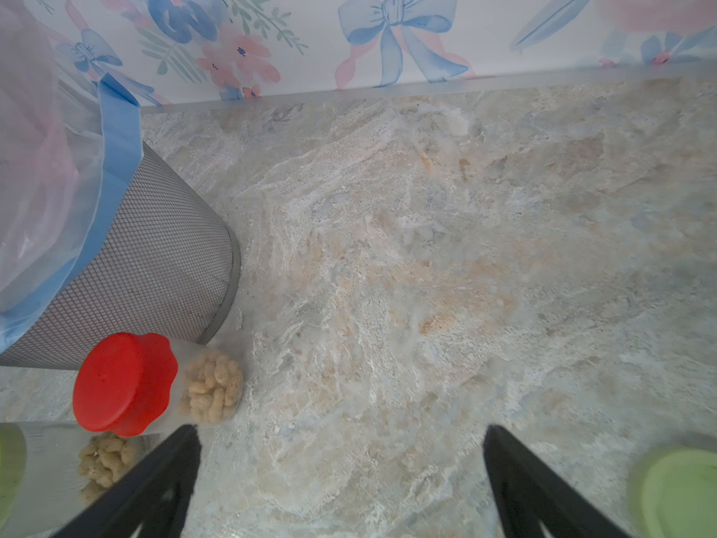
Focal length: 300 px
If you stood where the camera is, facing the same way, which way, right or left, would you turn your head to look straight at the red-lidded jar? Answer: left
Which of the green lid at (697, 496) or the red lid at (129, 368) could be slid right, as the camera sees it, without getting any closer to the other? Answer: the green lid
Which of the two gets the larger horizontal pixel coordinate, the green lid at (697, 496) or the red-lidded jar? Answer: the green lid
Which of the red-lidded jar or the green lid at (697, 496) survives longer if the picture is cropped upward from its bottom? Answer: the red-lidded jar
